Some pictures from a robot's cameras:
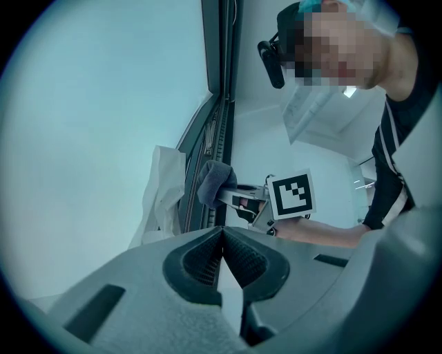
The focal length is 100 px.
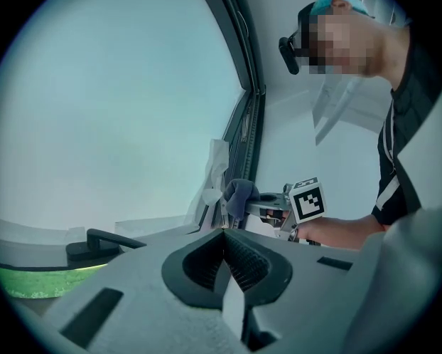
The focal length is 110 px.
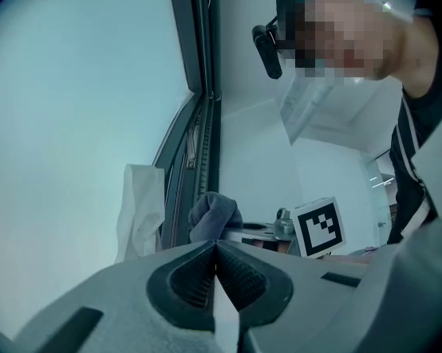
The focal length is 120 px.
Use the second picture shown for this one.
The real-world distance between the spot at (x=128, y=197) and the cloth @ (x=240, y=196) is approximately 0.27 m.
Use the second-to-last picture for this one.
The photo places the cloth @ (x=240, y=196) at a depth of 0.24 m.
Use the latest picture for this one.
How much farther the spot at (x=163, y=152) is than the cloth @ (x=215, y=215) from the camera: 0.13 m.
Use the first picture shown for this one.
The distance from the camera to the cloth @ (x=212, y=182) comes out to 0.21 m.
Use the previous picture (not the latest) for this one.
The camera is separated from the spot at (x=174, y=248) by 0.07 m.
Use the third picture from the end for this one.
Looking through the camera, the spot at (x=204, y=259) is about 0.07 m away.
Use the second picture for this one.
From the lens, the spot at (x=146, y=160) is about 0.24 m away.
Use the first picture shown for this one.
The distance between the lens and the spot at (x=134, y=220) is 0.18 m.
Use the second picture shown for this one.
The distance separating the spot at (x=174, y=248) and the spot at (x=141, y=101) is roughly 0.28 m.
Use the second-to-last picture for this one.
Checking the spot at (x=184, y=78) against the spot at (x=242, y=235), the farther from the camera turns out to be the spot at (x=184, y=78).
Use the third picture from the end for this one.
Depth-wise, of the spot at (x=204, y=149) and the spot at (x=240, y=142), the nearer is the spot at (x=204, y=149).
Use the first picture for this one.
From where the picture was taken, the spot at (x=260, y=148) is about 0.38 m away.
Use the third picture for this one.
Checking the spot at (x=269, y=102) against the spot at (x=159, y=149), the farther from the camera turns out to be the spot at (x=269, y=102).
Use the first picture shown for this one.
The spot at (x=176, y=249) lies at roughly 0.06 m from the camera.
